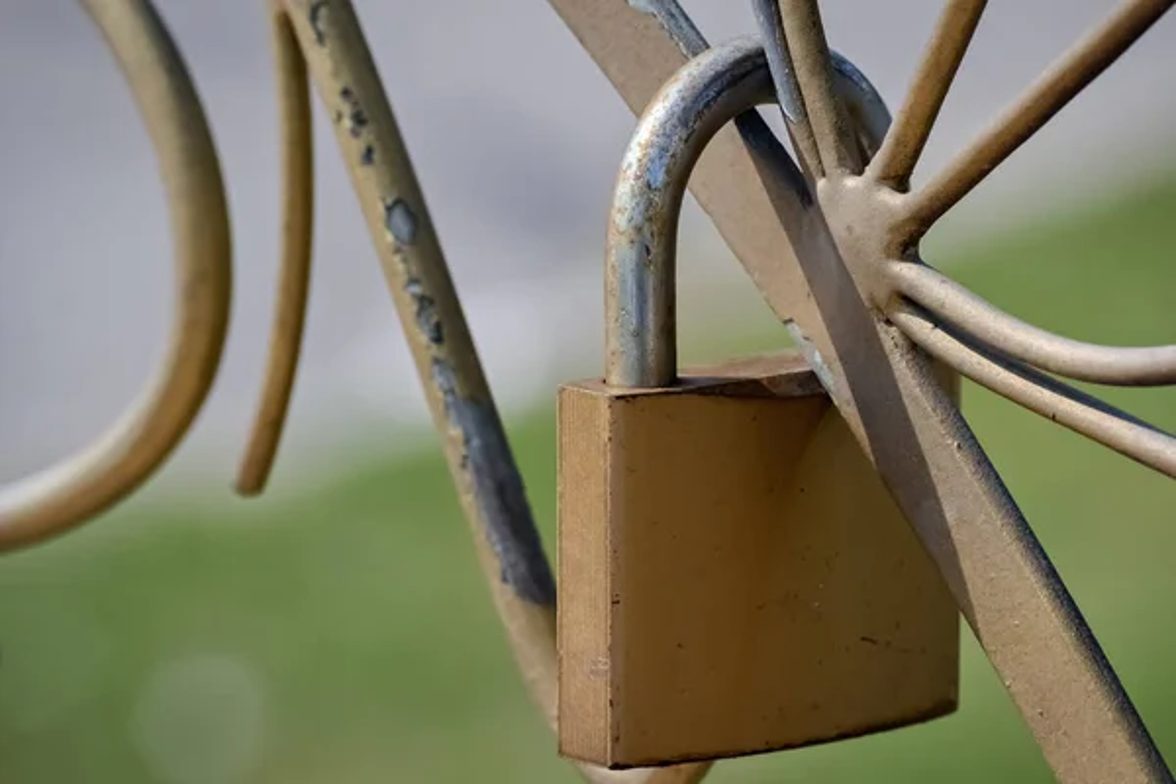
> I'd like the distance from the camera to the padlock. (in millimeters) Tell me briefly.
Close to 372 millimetres.
